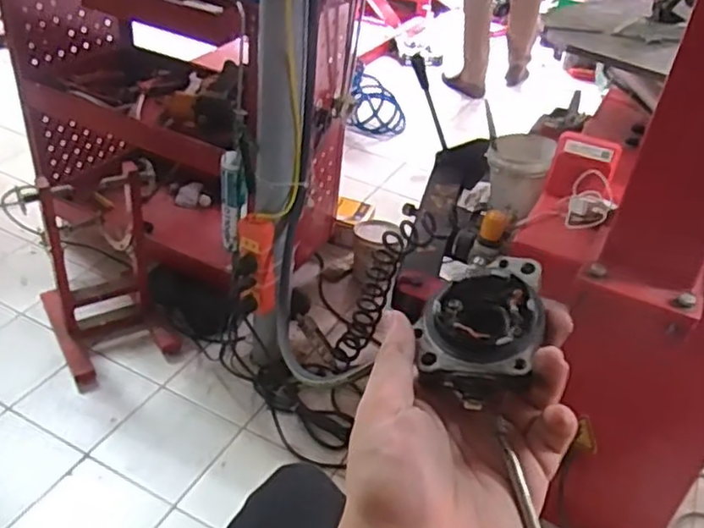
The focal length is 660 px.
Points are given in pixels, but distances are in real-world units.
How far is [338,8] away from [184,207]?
2.563ft

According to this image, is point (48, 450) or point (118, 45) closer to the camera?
point (48, 450)

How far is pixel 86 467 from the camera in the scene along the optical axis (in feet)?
3.949

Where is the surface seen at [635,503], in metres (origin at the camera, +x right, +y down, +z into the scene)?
(0.464, 0.393, 1.083)

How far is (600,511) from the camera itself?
3.639ft

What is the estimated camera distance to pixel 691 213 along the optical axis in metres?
0.795

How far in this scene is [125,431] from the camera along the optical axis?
1.278m

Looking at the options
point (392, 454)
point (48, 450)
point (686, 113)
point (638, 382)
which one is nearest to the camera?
point (392, 454)

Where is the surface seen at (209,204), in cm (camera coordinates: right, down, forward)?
(-41.5, -17.4, 192.2)

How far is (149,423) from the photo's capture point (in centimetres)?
129.7

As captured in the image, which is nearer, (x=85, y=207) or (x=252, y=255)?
(x=252, y=255)

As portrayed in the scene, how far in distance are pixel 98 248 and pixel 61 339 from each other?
322 mm

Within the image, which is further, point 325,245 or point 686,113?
point 325,245

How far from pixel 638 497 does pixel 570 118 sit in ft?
2.579

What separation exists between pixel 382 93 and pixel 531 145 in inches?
53.31

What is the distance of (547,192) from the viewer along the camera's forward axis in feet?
3.446

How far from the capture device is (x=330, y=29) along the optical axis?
4.630ft

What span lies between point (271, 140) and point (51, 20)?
2.750 ft

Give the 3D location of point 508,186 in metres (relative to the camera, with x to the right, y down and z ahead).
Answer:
(0.287, -0.142, 1.213)

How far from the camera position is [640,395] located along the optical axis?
98.3 cm

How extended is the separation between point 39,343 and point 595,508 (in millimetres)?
1171

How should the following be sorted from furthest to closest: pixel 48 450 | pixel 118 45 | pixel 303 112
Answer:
pixel 118 45, pixel 48 450, pixel 303 112

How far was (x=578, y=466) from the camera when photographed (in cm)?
108.6
